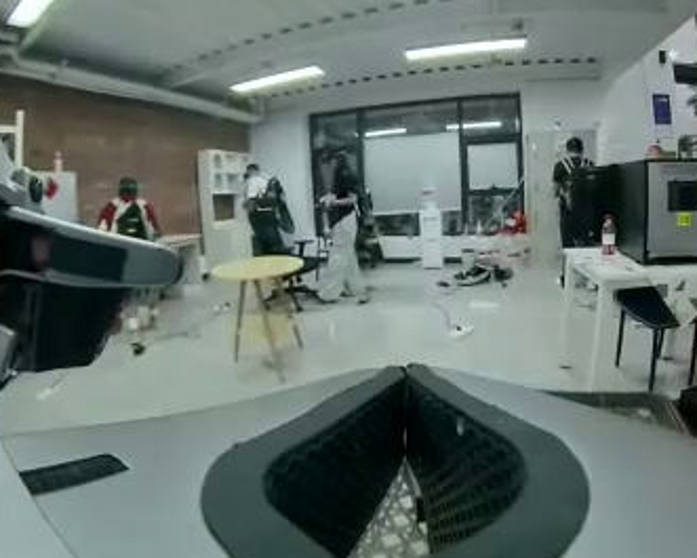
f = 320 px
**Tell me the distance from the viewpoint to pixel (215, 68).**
About 3.09 meters.

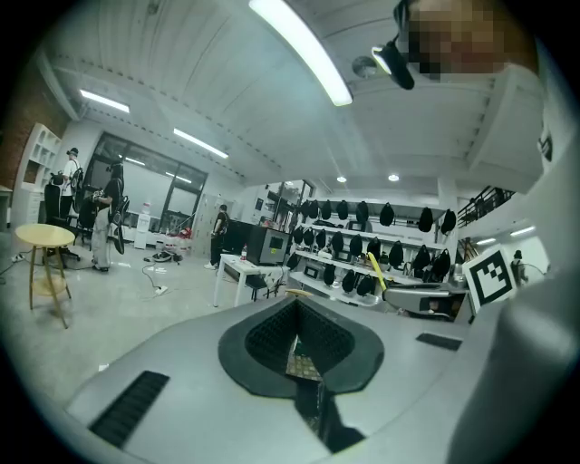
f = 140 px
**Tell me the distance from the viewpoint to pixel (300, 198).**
About 7.41 meters.

